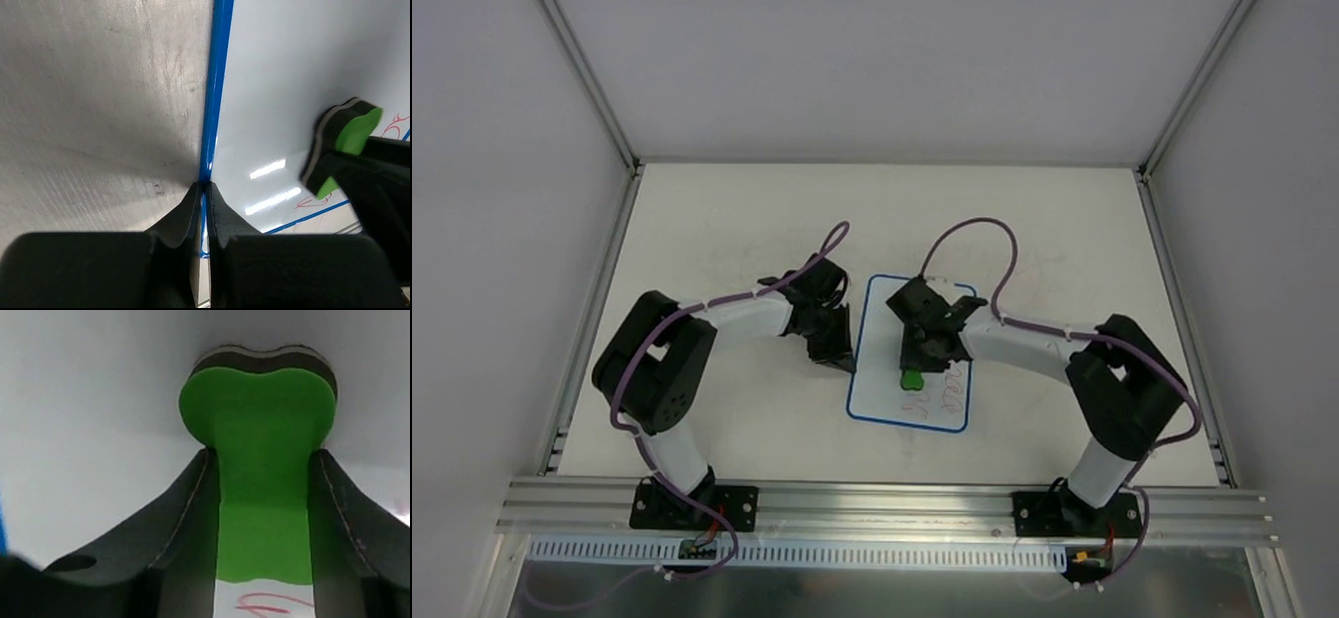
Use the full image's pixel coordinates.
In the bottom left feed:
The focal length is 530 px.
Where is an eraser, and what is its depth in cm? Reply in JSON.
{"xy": [256, 409], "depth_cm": 14.5}
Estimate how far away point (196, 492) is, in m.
0.108
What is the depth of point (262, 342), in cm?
15.4
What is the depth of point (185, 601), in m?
0.081
